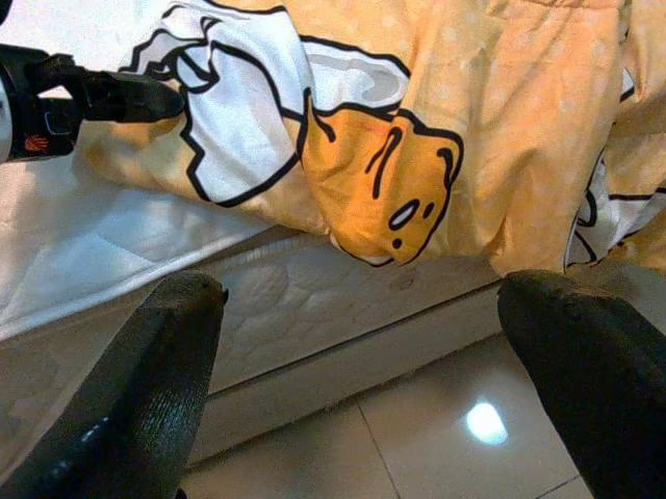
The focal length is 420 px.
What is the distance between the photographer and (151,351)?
6.6 centimetres

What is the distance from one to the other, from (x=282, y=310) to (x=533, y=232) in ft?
0.766

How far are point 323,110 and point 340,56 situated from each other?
4.9 centimetres

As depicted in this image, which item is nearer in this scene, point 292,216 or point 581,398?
point 581,398

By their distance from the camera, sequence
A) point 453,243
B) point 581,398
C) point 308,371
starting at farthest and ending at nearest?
point 308,371 → point 453,243 → point 581,398

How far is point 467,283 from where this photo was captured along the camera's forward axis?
0.528m

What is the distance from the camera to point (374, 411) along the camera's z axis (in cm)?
74.5

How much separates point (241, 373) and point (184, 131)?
29.2 cm

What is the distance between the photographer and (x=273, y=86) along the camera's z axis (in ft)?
0.989

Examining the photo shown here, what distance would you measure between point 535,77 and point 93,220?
1.129 ft

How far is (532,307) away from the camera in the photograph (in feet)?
0.290

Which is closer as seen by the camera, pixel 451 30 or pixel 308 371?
pixel 451 30

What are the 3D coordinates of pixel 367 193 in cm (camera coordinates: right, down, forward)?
(2.5, -3.7, 29.7)

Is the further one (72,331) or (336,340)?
(336,340)

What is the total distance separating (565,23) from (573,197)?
0.133m

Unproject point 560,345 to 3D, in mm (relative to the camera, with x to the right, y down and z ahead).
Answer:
(43, 19, 79)

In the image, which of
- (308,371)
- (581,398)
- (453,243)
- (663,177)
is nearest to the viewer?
(581,398)

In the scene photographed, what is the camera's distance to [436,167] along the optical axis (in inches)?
11.78

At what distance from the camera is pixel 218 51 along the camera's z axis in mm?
306

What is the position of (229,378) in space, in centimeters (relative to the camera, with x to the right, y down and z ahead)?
(-11.6, 15.0, 47.8)

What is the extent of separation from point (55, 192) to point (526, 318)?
306 millimetres

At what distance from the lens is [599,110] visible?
318 millimetres

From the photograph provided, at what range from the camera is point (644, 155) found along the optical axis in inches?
16.16
